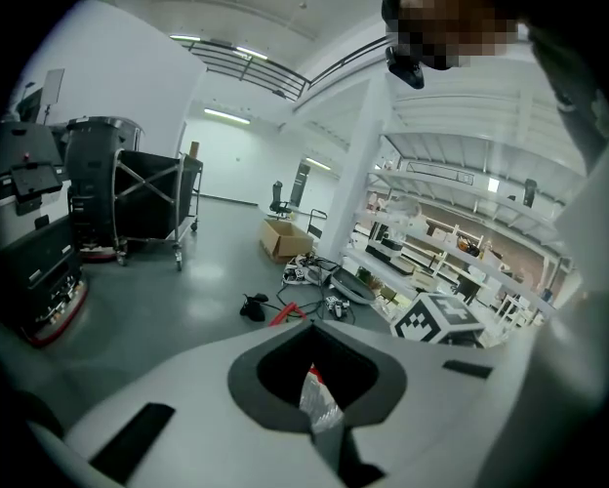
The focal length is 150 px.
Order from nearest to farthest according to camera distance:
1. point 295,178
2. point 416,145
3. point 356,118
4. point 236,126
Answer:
point 416,145, point 356,118, point 236,126, point 295,178

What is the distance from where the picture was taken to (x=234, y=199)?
168.89 inches

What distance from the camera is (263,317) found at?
0.765m

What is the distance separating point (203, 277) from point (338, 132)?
13.743 ft

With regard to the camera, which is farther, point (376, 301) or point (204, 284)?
point (376, 301)

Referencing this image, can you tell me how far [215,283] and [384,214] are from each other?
149.6 cm

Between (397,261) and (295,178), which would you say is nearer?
(397,261)

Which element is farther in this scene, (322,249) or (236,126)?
(236,126)

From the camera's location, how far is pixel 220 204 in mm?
3484

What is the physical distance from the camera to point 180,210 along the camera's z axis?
3.209 ft

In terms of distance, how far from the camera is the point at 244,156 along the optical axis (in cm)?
388.8

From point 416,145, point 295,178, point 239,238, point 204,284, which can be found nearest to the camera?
point 204,284

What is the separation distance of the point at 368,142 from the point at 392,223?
833mm

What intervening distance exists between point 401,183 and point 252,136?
438.8cm

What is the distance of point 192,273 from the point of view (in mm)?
933

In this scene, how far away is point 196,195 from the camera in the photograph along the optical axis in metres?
3.631

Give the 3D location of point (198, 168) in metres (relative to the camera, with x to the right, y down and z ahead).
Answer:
(-1.057, -0.756, 1.207)

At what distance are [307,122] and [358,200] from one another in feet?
10.118

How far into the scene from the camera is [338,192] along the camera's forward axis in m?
1.483

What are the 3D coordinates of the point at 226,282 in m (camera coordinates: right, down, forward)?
(-0.561, 0.276, 0.979)

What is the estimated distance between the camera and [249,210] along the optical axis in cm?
375.1

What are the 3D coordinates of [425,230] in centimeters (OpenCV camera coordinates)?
(90.5, -10.4, 91.6)

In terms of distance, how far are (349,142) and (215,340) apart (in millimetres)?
4806
